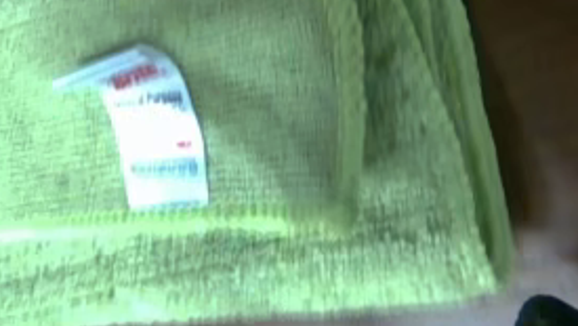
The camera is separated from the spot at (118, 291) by 14.7 cm.
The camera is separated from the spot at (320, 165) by 11.3 cm.
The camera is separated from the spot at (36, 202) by 15.2 cm.
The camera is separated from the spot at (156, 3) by 11.3 cm.
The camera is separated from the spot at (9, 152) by 14.9 cm.
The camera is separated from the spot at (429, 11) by 11.1 cm.
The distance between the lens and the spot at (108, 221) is 14.4 cm.
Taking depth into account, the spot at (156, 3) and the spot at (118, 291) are 6.6 cm apart.
